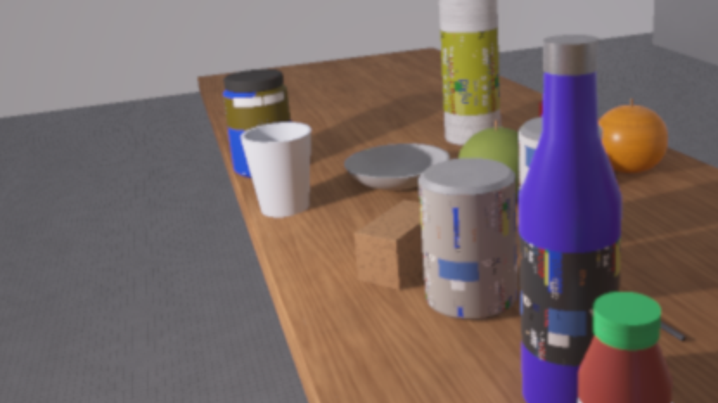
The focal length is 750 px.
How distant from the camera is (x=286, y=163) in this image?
2.569 ft

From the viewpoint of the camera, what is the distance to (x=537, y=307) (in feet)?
1.46

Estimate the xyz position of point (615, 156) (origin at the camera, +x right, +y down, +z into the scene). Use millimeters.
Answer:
(285, -50, 812)

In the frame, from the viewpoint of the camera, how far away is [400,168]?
2.983 ft

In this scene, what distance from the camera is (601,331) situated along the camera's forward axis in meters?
0.34

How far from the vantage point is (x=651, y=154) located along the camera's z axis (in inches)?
31.54

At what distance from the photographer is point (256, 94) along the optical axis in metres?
0.89

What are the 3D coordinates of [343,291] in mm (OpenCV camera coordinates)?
(-12, 76, 645)

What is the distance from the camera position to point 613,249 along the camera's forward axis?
0.43 metres

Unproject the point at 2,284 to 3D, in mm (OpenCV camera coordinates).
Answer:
(-1123, 258, 2491)

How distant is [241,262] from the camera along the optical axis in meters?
2.48

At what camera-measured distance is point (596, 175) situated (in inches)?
16.16
